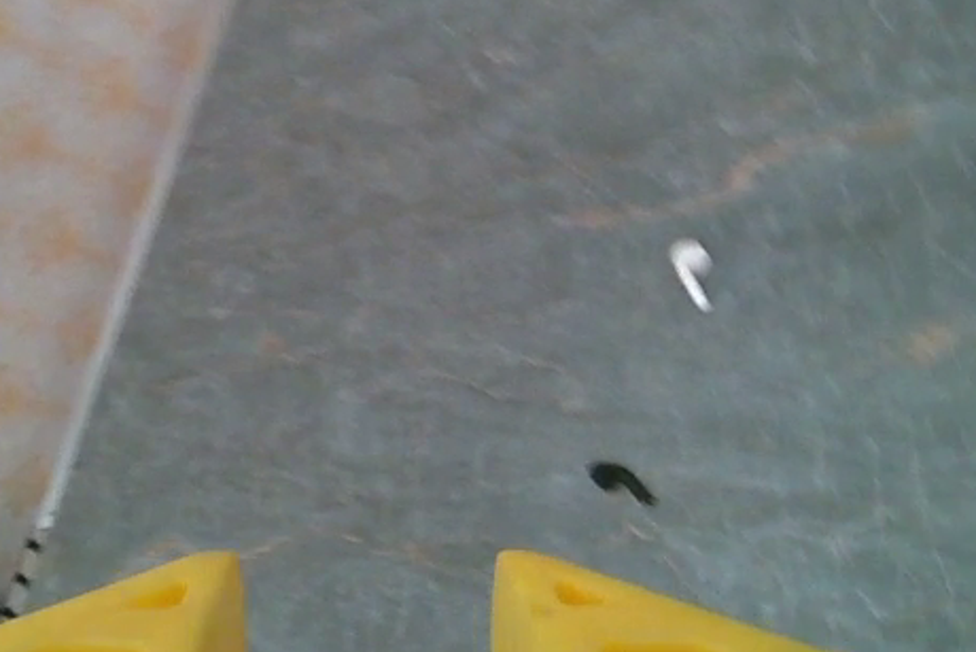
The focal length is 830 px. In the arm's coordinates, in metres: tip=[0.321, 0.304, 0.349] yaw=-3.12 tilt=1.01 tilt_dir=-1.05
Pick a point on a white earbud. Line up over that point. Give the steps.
White earbud: at (690, 262)
Spot straight below the gripper: (856, 606)
Gap right in the image ≈ -0.040 m
Gap up in the image ≈ 0.159 m
Image right, in the arm's axes = (cos(yaw), sin(yaw)) = (cos(-3.12), sin(-3.12)) = (-1.000, -0.022)
Image up, in the arm's axes = (-sin(yaw), cos(yaw)) = (0.022, -1.000)
Move = gap right × image right + gap up × image up = -0.040 × (-1.000, -0.022) + 0.159 × (0.022, -1.000) = (0.043, -0.158) m
Goal = tip + move = (0.321, 0.304) + (0.043, -0.158) = (0.364, 0.146) m
Distance to move = √(0.043² + (-0.158)²) = 0.164 m
Lined up before the move (within 0.02 m)? 0.164 ≥ 0.02, so no
